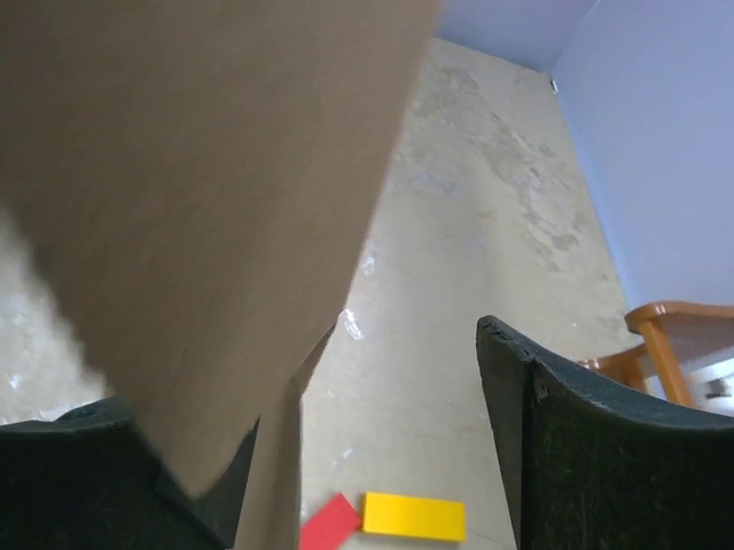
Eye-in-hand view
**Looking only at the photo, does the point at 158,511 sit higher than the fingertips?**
no

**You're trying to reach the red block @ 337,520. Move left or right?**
left

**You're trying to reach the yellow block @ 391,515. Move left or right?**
right

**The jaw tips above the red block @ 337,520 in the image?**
yes

